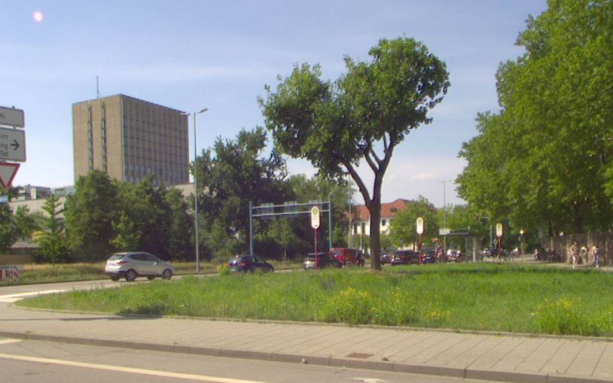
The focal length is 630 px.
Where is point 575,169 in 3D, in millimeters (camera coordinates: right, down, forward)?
(17859, -1321, 44053)

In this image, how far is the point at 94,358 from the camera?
32.6 feet

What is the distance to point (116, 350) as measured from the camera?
1070 cm

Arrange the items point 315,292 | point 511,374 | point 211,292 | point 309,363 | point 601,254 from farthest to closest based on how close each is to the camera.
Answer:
1. point 601,254
2. point 211,292
3. point 315,292
4. point 309,363
5. point 511,374

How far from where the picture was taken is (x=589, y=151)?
35.0m

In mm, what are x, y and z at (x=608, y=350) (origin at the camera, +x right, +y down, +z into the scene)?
(4450, 2267, 9526)

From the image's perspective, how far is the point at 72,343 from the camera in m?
11.8

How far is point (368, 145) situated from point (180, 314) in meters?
17.5

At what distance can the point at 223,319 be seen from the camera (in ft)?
45.0

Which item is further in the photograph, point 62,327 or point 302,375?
point 62,327

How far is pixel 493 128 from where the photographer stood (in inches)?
1912

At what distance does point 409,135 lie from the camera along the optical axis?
31049 mm

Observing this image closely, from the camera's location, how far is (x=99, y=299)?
705 inches

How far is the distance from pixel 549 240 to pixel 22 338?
198ft

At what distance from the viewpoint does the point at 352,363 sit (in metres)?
9.09

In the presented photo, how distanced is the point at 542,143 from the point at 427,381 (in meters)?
37.7

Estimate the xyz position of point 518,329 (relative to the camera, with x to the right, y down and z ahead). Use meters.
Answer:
(3.63, 2.29, 11.00)

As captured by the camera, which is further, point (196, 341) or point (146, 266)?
point (146, 266)

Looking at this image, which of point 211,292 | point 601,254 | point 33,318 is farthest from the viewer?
point 601,254

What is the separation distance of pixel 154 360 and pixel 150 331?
8.89ft

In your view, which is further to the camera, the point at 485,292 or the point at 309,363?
the point at 485,292

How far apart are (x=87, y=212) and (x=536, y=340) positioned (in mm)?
66681

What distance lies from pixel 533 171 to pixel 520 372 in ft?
125
